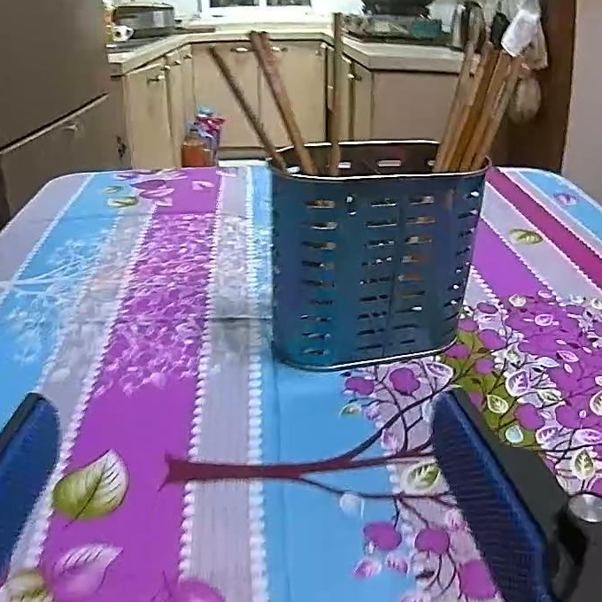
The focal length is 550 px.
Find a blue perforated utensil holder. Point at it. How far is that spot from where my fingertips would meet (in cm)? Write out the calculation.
Where the fingertips would meet: pixel (241, 386), depth ≈ 13.1 cm
Blue perforated utensil holder: pixel (374, 243), depth ≈ 33.6 cm
Forward = object depth - fingertip depth = 33.6 - 13.1 = 20.5 cm
Right of the fingertips ≈ 8.3 cm
Down from the fingertips ≈ -3.6 cm
Distance = √(forward² + right² + down²) = √(20.5² + 8.3² + (-3.6)²) = 22.4 cm
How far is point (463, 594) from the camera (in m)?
0.208
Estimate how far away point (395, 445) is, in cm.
30.6
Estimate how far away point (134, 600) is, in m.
0.217
